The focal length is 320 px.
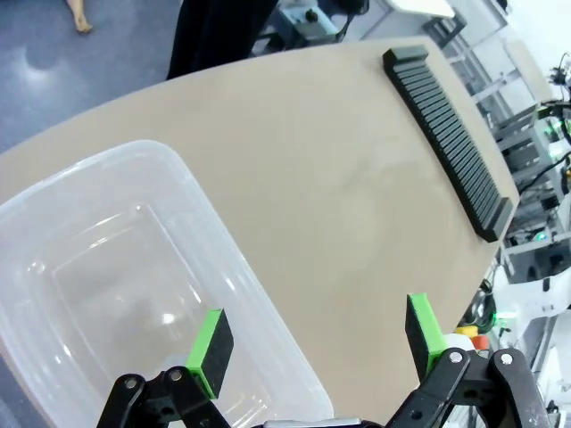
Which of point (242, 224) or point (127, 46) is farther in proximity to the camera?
point (127, 46)

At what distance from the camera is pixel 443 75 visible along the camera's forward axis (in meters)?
0.779

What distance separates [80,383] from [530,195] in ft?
9.381

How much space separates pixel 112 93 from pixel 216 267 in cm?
132.7

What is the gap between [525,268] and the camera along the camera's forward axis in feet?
8.543

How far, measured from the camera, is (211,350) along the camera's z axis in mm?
116

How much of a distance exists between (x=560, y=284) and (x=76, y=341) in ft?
3.510

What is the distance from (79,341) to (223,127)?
317 millimetres

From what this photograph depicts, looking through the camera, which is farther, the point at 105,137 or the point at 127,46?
the point at 127,46

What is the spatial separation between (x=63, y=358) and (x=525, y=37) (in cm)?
438.3

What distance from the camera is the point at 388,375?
446mm

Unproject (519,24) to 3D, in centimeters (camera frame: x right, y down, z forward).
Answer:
(268.4, -222.9, 250.7)

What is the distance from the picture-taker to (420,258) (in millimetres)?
540

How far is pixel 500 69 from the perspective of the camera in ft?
9.442

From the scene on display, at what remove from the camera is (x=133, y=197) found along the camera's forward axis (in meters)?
0.338

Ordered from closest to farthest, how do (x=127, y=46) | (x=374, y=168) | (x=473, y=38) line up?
(x=374, y=168), (x=127, y=46), (x=473, y=38)

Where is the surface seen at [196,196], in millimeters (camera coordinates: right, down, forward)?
(-78, -19, 274)

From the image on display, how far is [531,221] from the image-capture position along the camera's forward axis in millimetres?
2199

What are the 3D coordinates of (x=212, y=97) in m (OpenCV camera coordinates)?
(-0.102, -0.168, 0.422)

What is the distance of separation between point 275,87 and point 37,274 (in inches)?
16.48

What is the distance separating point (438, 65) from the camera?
78.0cm

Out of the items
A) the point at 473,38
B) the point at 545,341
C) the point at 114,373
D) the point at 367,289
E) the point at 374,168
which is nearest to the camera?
the point at 114,373
